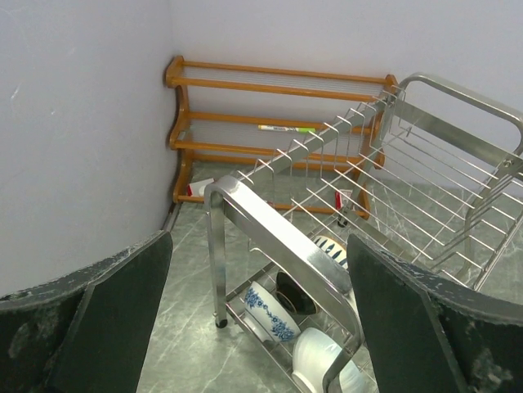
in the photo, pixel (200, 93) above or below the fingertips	above
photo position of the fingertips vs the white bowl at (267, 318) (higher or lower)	higher
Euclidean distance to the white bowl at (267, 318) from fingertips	39cm
